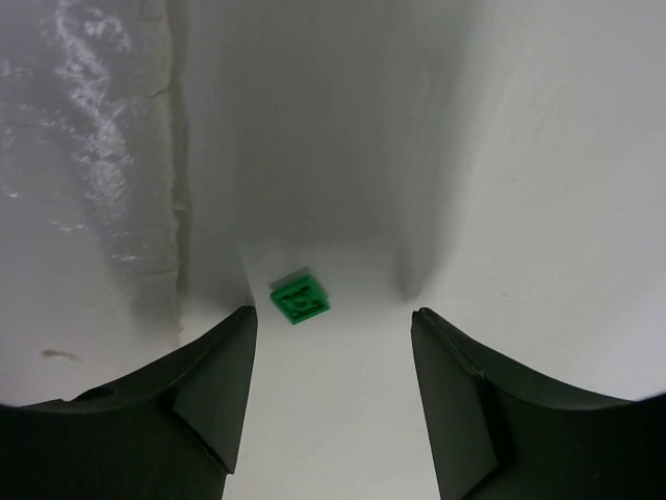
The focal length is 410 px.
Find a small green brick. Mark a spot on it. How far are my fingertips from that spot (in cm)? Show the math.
Where the fingertips would meet: pixel (332, 314), depth ≈ 14.9 cm
Small green brick: pixel (299, 299), depth ≈ 14.4 cm
Forward = object depth − fingertip depth = 14.4 − 14.9 = -0.5 cm
Right of the fingertips ≈ -1.2 cm
Down from the fingertips ≈ -0.6 cm
Straight-line distance = √(forward² + right² + down²) = √((-0.5)² + (-1.2)² + (-0.6)²) = 1.4 cm
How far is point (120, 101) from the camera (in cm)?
9.6
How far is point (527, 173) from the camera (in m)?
0.13
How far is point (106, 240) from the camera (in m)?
0.12
